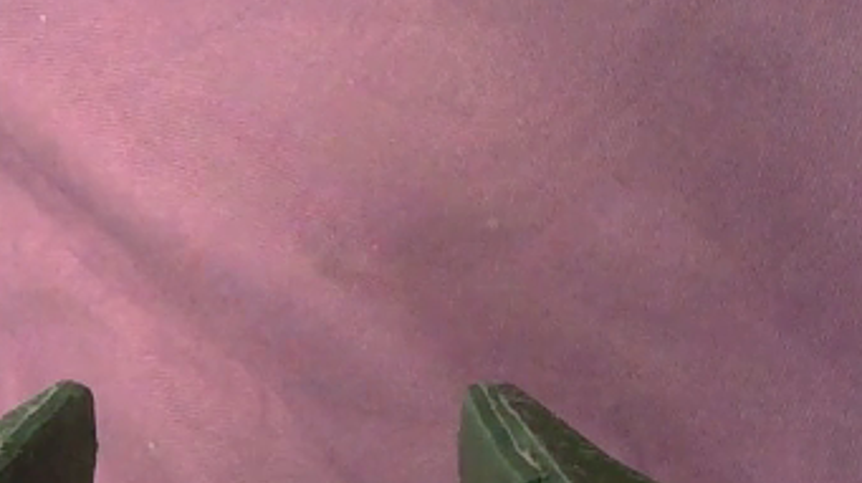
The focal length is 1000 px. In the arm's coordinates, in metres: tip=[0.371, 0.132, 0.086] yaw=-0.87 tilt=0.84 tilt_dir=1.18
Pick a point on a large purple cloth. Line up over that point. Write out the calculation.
Large purple cloth: pixel (279, 61)
Where the gripper would land: (428, 324)
Offset right in the image ~ -0.035 m
Offset up in the image ~ 0.055 m
Image right, in the arm's axes = (cos(yaw), sin(yaw)) = (cos(-0.87), sin(-0.87)) = (0.645, -0.764)
Image up, in the arm's axes = (-sin(yaw), cos(yaw)) = (0.764, 0.645)
Move = offset right * image right + offset up * image up = -0.035 * (0.645, -0.764) + 0.055 * (0.764, 0.645) = (0.019, 0.062) m
Goal = tip + move = (0.371, 0.132) + (0.019, 0.062) = (0.390, 0.194) m
Length of the move = sqrt(0.019**2 + 0.062**2) = 0.065 m
Already lined up (within 0.02 m)? 0.065 >= 0.02, so no
